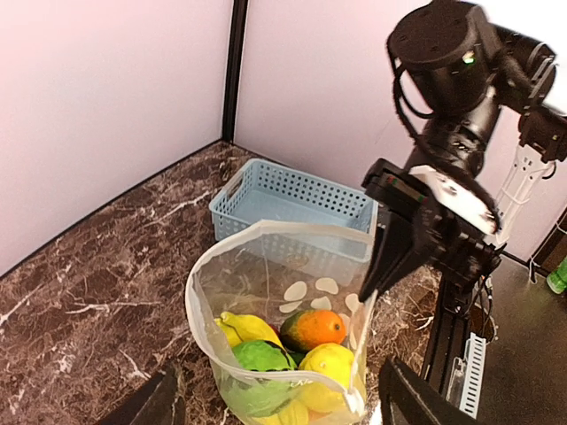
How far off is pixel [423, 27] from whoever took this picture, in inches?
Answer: Somewhere near 6.1 inches.
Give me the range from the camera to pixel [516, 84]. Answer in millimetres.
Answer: Looks like 167 millimetres.
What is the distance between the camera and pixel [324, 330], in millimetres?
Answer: That's 306 millimetres.
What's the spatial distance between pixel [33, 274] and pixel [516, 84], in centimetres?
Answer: ~72.6 centimetres
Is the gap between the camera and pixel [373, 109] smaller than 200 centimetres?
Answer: Yes
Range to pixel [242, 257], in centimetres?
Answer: Estimated at 28.8 centimetres.
